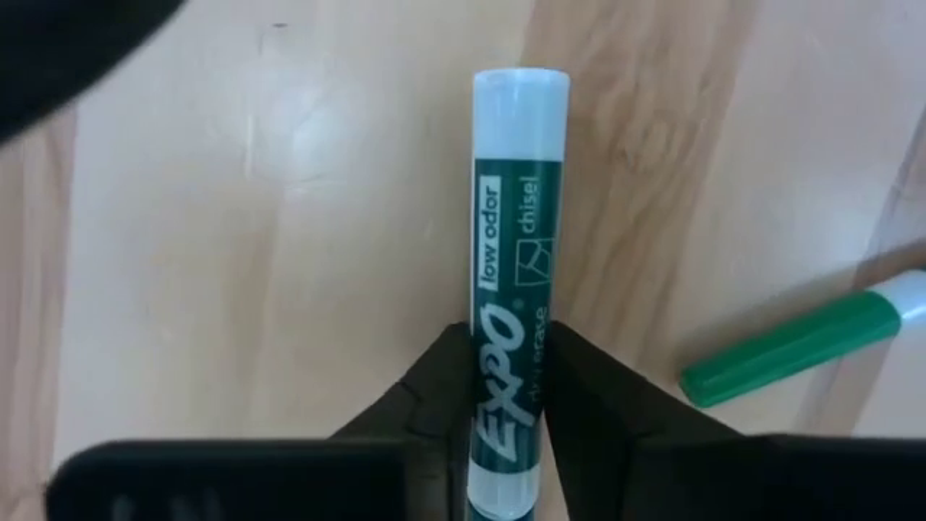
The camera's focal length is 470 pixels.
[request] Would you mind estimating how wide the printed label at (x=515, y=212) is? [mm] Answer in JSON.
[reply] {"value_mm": 14}
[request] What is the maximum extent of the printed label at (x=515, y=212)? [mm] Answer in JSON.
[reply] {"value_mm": 60}
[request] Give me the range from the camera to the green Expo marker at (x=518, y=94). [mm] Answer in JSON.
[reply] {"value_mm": 78}
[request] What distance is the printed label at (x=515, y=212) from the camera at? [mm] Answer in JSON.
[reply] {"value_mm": 82}
